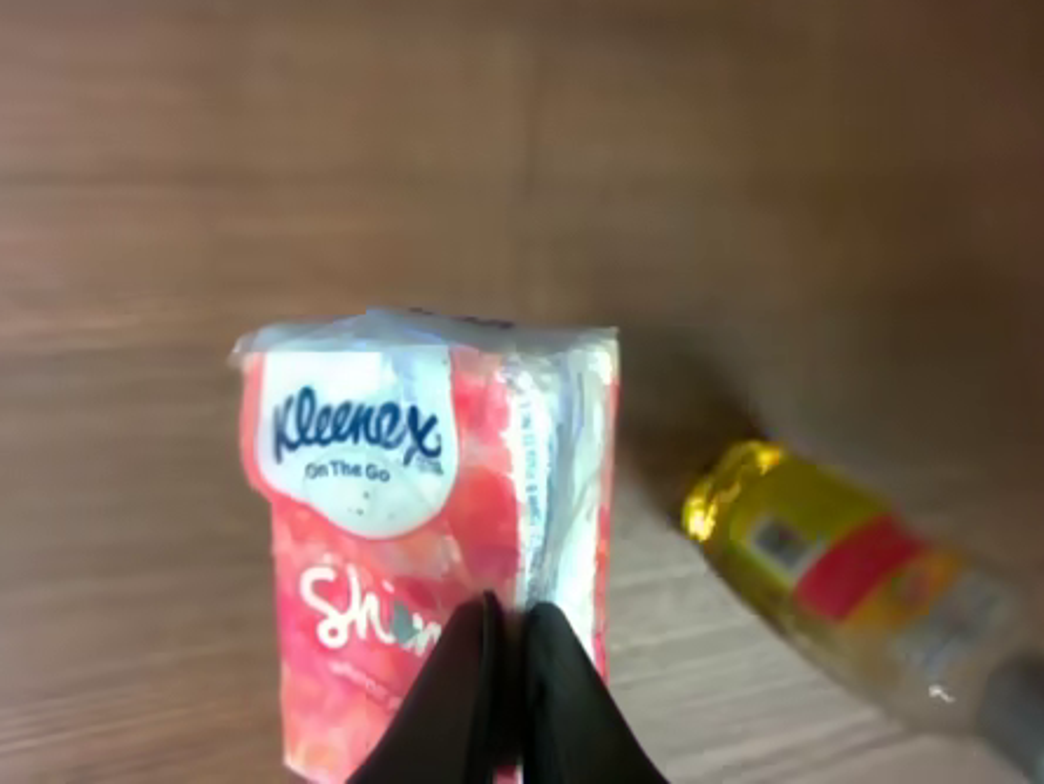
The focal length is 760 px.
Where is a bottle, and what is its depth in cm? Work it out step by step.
Location: (899, 616)
Edges: (870, 695), (960, 554)
Span in pixels = √((960 - 870)² + (695 - 554)²) = 167 px
Actual span ≈ 5.2 cm
Depth = focal length · actual span / span in pixels = 760 · 5.2 / 167 = 23.7 cm
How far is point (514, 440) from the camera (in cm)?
10.2
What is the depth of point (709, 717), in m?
0.37
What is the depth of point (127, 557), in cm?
26.5
